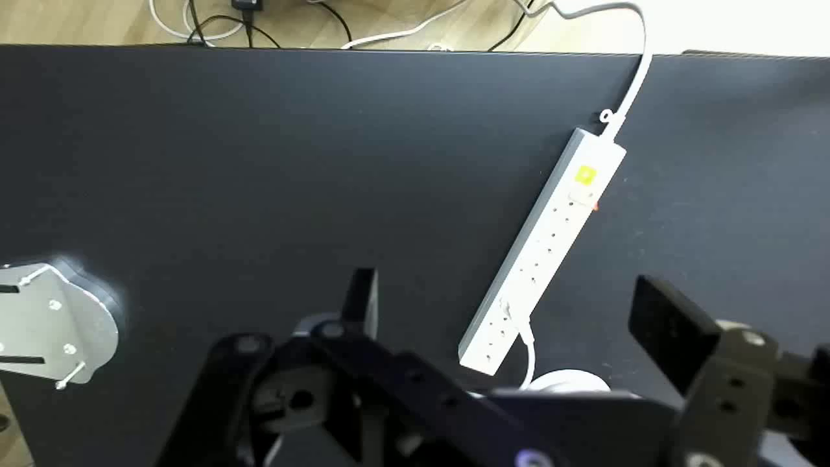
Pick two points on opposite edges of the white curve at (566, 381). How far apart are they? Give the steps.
Physical size ≈ 10.2 cm
Edge pixels: (532, 381), (604, 381)
Size in pixels = 604 − 532 = 72 px
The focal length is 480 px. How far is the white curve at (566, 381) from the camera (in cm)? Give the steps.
Depth = focal length × physical size ÷ size in pixels = 480 × 10.2 ÷ 72 = 68.0 cm
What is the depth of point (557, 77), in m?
0.510
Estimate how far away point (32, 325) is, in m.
0.636
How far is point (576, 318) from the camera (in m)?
0.631
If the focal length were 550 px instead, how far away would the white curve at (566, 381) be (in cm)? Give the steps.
Depth = focal length × physical size ÷ size in pixels = 550 × 10.2 ÷ 72 = 77.9 cm
